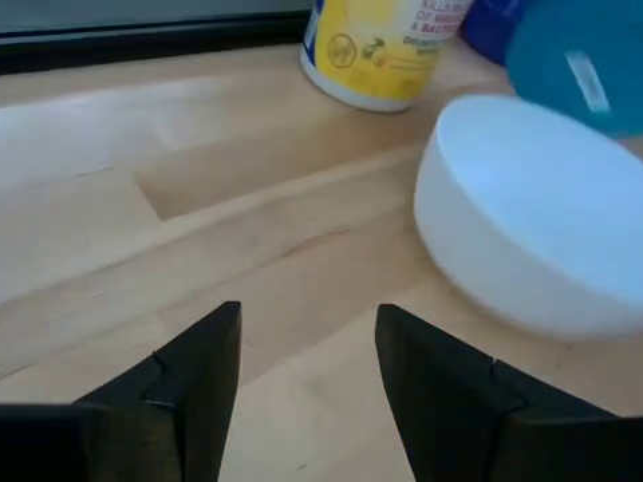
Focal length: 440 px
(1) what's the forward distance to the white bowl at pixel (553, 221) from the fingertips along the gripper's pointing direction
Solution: 141 millimetres
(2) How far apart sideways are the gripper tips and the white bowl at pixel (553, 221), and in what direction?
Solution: Right by 154 millimetres
